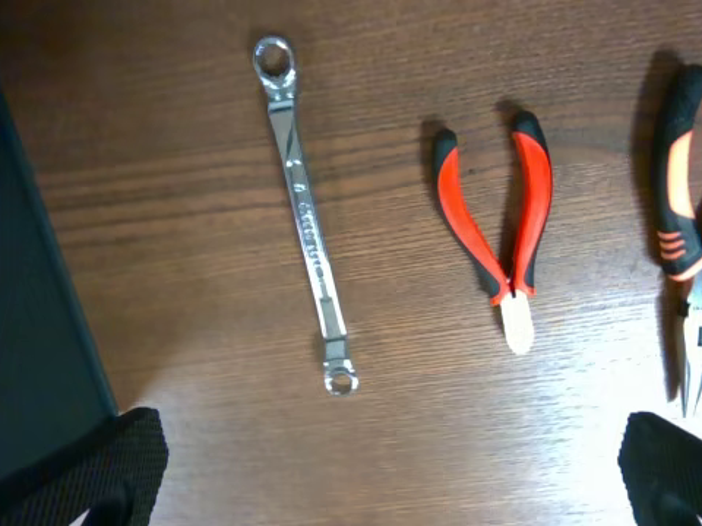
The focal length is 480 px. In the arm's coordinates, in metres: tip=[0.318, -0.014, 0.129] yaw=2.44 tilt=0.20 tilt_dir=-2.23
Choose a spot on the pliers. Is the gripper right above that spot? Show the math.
Pliers: at (511, 290)
Spot straight below the gripper: (396, 267)
Gap right in the picture ≈ 0.054 m
Gap up in the picture ≈ -0.007 m
Picture right, in the arm's axes = (cos(yaw), sin(yaw)) = (cos(2.44), sin(2.44)) = (-0.764, 0.645)
Picture up, in the arm's axes = (-sin(yaw), cos(yaw)) = (-0.645, -0.764)
Move = gap right × picture right + gap up × picture up = 0.054 × (-0.764, 0.645) + (-0.007) × (-0.645, -0.764) = (-0.037, 0.040) m
Goal = tip + move = (0.318, -0.014) + (-0.037, 0.040) = (0.281, 0.026) m
Distance to move = √((-0.037)² + 0.040²) = 0.054 m
Lined up (within 0.02 m)? 0.054 ≥ 0.02, so no
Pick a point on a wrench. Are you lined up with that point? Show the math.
Wrench: at (277, 81)
Spot straight below the gripper: (396, 267)
Gap right in the picture ≈ -0.051 m
Gap up in the picture ≈ 0.084 m
Picture right, in the arm's axes = (cos(yaw), sin(yaw)) = (cos(2.44), sin(2.44)) = (-0.764, 0.645)
Picture up, in the arm's axes = (-sin(yaw), cos(yaw)) = (-0.645, -0.764)
Move = gap right × picture right + gap up × picture up = -0.051 × (-0.764, 0.645) + 0.084 × (-0.645, -0.764) = (-0.015, -0.097) m
Goal = tip + move = (0.318, -0.014) + (-0.015, -0.097) = (0.303, -0.111) m
Distance to move = √((-0.015)² + (-0.097)²) = 0.098 m
Lined up (within 0.02 m)? 0.098 ≥ 0.02, so no
